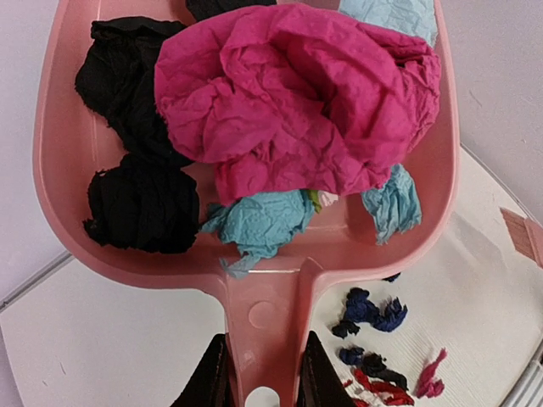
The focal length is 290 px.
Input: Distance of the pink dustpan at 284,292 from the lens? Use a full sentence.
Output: Seen from the camera, the pink dustpan at 284,292 lies at a depth of 7.4 centimeters.
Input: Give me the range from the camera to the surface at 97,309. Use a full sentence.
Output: The depth at the surface at 97,309 is 44.1 centimeters.
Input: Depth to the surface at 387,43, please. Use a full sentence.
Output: The distance between the lens and the surface at 387,43 is 6.5 centimeters.
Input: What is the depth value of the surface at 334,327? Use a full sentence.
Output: The distance from the camera to the surface at 334,327 is 40.2 centimeters.
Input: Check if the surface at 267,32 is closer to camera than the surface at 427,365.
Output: Yes.
